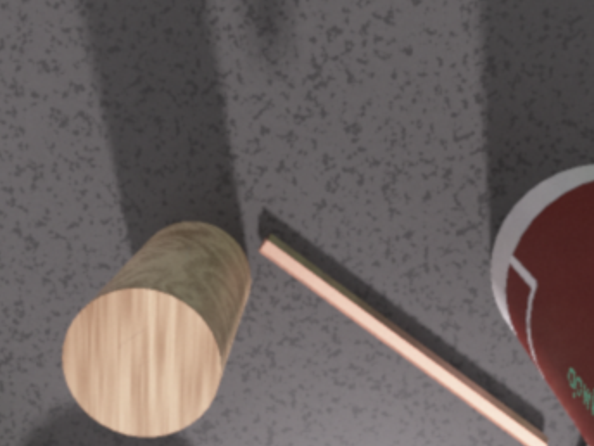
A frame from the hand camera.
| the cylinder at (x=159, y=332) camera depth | 124 millimetres |
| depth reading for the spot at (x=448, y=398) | 179 millimetres |
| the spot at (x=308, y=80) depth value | 163 millimetres |
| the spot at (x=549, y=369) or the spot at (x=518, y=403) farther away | the spot at (x=518, y=403) |
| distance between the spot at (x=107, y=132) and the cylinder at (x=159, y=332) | 62 millimetres |
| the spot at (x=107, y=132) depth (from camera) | 168 millimetres |
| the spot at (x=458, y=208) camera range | 168 millimetres |
